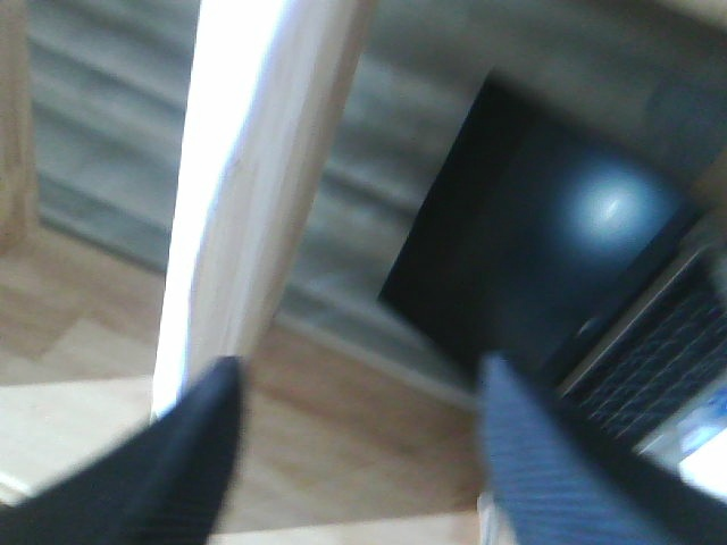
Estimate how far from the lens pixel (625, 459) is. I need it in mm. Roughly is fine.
Maybe 80 millimetres.

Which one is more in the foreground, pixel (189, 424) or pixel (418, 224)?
Pixel (189, 424) is closer.

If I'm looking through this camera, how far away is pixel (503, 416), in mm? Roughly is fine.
Looks like 111 millimetres.

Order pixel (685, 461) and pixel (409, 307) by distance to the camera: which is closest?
Pixel (685, 461) is closer to the camera.

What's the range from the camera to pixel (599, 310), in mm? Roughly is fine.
It's about 511 millimetres away.

